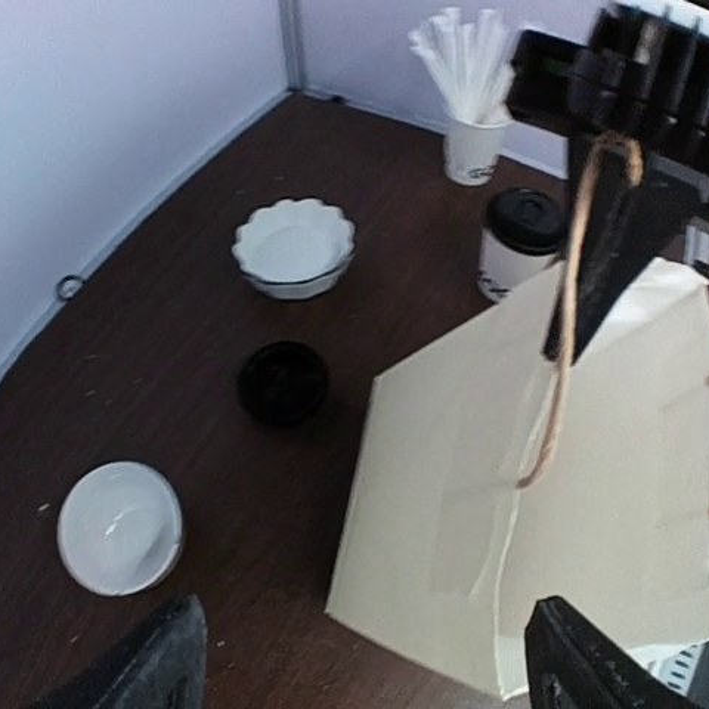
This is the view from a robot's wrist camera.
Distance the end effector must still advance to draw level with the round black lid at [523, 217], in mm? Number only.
410
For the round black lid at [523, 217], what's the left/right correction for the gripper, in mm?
152 to the right
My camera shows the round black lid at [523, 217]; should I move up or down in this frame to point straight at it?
up
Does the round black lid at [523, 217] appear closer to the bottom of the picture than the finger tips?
no
